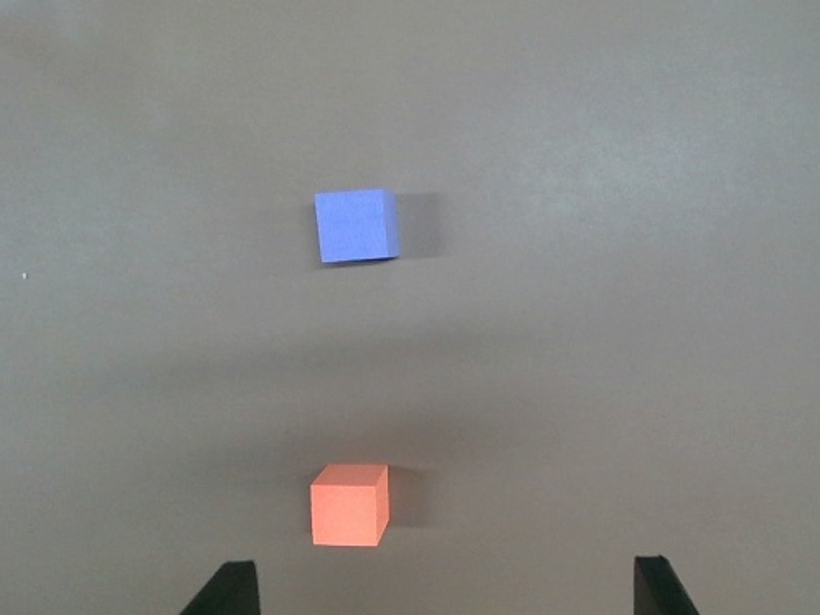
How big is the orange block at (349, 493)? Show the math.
Physical size ≈ 7.6 cm
Opposite edges: (349, 465), (349, 544)
Apparent size = 544 - 465 = 79 px
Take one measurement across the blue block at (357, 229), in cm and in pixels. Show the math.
Physical size ≈ 5.9 cm
Opposite edges: (354, 190), (360, 259)
Apparent size = sqrt((360 - 354)^2 + (259 - 190)^2) = 69 px
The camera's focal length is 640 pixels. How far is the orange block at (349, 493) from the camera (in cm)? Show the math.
Distance = focal length * physical size / apparent size = 640 * 7.6 / 79 = 61.6 cm
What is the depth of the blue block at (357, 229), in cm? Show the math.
Distance = focal length * physical size / apparent size = 640 * 5.9 / 69 = 54.7 cm
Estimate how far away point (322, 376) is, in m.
0.64
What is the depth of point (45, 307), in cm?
64.1
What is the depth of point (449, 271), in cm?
61.7
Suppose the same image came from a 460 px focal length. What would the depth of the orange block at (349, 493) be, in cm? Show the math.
Distance = focal length * physical size / apparent size = 460 * 7.6 / 79 = 44.3 cm
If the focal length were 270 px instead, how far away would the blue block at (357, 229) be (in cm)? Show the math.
Distance = focal length * physical size / apparent size = 270 * 5.9 / 69 = 23.1 cm
